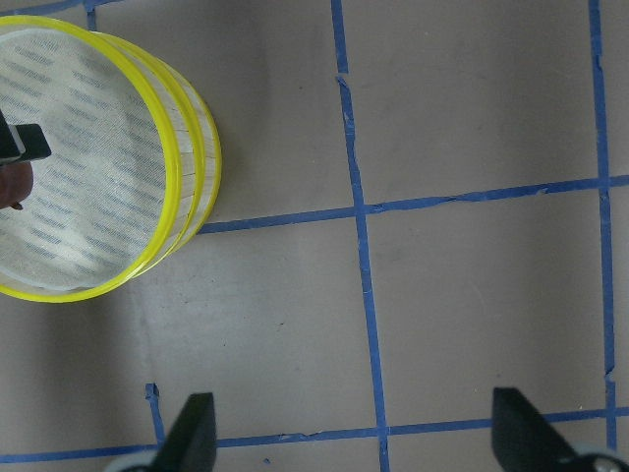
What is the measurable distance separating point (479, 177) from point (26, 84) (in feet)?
1.341

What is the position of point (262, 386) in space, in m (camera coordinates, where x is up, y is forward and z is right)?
(-0.163, 0.494, -0.058)

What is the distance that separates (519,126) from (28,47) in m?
0.432

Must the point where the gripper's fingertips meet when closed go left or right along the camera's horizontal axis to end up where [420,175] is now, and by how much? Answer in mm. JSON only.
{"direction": "right", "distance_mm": 90}

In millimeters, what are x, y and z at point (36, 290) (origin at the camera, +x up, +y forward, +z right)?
(-46, 384, -235)

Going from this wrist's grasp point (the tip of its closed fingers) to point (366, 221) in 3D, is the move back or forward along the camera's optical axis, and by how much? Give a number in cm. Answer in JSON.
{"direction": "forward", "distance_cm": 30.1}

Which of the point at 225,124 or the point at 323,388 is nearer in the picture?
the point at 225,124

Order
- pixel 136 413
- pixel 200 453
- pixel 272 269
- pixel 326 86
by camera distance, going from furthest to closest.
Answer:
pixel 136 413, pixel 272 269, pixel 326 86, pixel 200 453

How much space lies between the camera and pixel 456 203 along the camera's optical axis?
451 millimetres

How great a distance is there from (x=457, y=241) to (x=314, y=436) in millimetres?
260

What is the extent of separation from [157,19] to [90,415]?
1.413ft

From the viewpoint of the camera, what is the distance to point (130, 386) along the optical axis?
504mm

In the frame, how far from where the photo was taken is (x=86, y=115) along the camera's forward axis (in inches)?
14.72

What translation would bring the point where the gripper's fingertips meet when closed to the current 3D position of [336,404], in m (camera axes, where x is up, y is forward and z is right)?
(-0.123, 0.331, 0.010)

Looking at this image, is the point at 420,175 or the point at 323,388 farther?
the point at 323,388

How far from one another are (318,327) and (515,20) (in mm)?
354

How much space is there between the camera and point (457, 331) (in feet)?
1.545

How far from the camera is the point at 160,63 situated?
400 mm

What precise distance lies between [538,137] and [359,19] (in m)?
0.205

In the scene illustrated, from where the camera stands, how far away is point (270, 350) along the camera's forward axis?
1.600 feet

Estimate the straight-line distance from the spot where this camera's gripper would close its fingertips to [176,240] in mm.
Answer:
276

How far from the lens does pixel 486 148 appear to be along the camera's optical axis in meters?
0.442

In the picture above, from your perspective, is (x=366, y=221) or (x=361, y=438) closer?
(x=366, y=221)

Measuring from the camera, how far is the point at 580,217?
17.52 inches

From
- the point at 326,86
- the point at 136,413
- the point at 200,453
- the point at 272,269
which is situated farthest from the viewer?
the point at 136,413

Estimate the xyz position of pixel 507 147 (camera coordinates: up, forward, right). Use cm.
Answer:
(8.5, 44.0, 18.4)

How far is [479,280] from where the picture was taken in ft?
1.514
